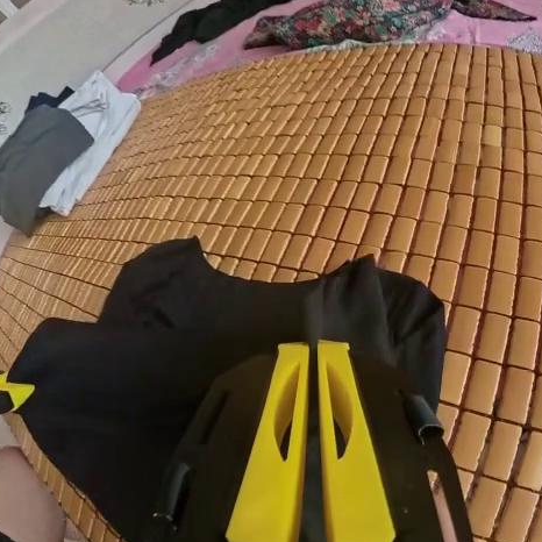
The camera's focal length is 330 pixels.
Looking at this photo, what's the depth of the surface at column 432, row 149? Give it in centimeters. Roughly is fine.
32 centimeters
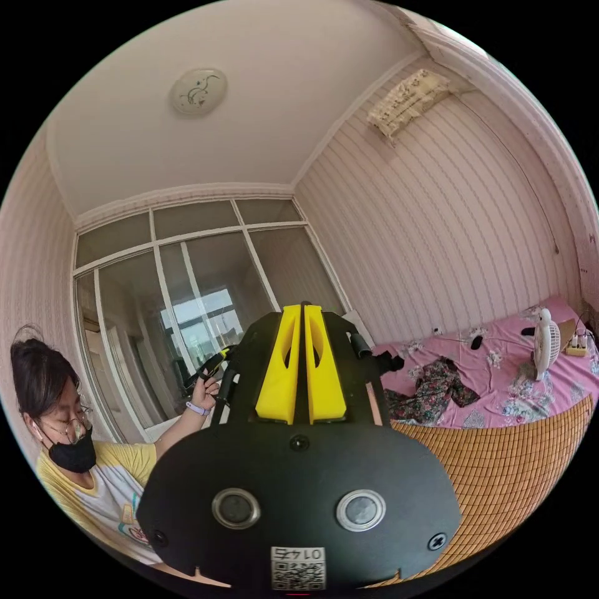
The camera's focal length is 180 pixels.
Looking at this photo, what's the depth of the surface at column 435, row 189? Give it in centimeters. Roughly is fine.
109 centimeters
